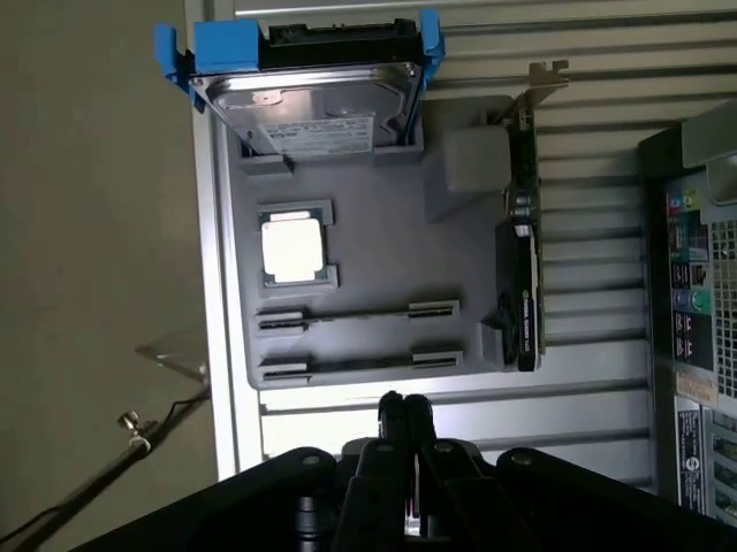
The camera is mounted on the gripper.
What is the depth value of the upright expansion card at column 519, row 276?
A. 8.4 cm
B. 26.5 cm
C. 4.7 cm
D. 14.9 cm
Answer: B
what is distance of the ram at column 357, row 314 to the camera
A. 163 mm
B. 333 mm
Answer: B
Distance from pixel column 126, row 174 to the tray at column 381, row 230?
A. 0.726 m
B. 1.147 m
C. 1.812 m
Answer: B
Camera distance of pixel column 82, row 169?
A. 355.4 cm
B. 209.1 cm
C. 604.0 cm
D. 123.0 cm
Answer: D
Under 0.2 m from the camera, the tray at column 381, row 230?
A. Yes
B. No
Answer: B
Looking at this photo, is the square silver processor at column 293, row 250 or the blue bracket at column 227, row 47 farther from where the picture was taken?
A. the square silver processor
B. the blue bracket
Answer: A
